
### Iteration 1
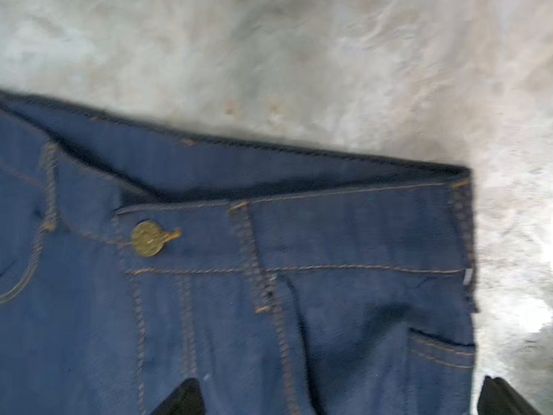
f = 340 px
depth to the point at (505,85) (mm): 136

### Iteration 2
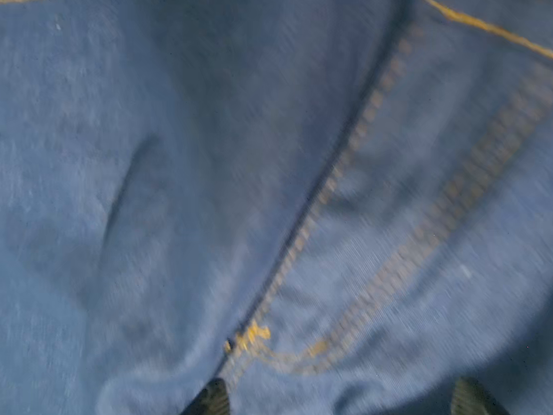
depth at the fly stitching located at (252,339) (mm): 176
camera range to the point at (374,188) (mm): 124
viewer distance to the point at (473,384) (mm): 80
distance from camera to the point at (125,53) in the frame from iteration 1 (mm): 217

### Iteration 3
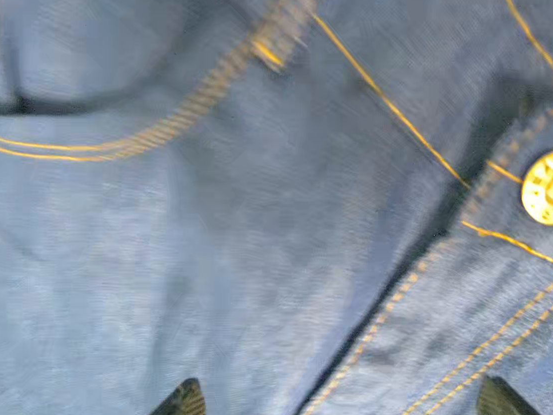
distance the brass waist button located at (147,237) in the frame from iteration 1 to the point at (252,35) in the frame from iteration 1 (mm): 128

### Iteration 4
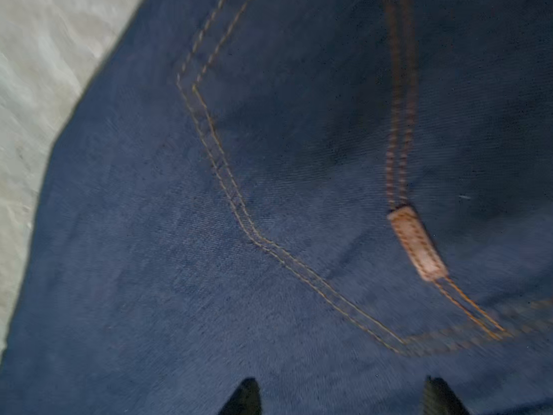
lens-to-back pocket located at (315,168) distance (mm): 145
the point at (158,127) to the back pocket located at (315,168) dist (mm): 91

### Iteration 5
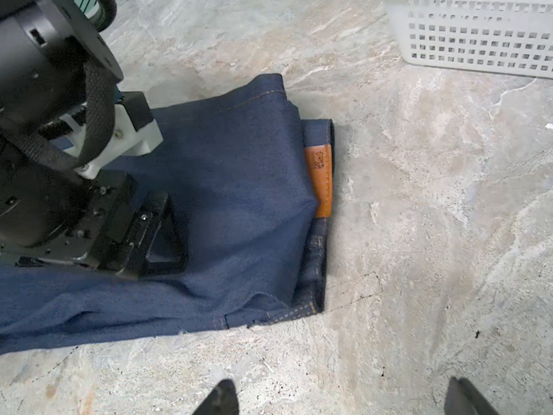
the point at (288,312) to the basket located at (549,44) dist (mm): 328
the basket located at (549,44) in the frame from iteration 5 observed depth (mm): 276
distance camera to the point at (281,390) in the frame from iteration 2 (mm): 183
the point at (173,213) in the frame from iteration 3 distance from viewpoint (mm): 149
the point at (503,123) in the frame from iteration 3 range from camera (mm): 95
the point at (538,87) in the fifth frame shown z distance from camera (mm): 320
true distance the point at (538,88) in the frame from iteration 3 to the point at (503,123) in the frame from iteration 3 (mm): 13
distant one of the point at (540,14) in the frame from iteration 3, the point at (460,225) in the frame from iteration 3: point at (460,225) in the frame from iteration 3
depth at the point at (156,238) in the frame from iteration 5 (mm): 302
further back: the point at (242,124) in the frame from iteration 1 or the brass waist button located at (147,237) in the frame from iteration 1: brass waist button located at (147,237) in the frame from iteration 1
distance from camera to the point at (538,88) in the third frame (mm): 88
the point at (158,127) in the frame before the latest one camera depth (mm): 187
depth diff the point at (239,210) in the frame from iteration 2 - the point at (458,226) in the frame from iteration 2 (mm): 37
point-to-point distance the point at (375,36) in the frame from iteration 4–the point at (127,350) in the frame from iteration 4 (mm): 259
